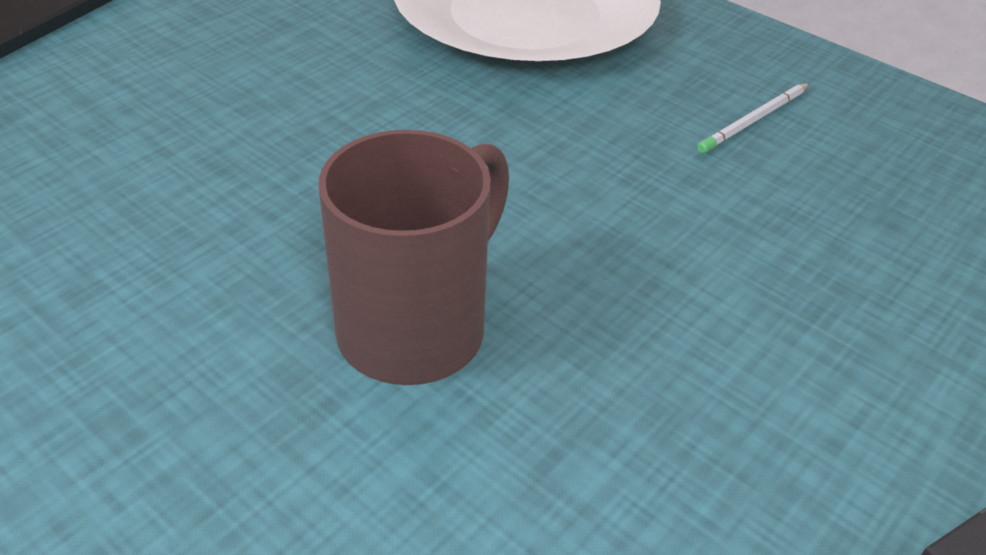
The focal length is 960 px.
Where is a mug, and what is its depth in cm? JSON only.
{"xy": [410, 276], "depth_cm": 40.1}
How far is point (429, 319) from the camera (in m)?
0.42
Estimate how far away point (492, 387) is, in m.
0.45
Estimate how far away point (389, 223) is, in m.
0.47
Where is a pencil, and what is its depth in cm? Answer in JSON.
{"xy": [750, 118], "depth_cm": 60.8}
